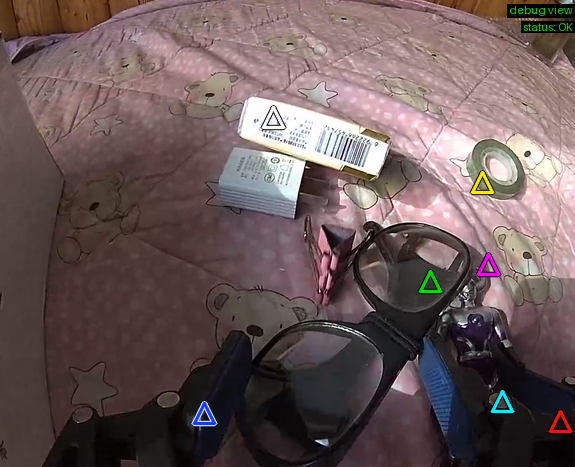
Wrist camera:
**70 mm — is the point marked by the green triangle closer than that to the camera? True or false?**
false

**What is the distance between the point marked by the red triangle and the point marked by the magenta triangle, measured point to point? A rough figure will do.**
roughly 121 mm

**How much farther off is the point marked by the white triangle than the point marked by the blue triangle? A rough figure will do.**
roughly 81 mm

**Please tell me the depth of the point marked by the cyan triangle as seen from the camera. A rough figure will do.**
roughly 60 mm

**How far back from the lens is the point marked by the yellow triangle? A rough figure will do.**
roughly 191 mm

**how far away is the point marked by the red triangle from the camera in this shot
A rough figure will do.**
roughly 50 mm

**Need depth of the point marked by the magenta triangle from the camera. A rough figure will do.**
roughly 157 mm

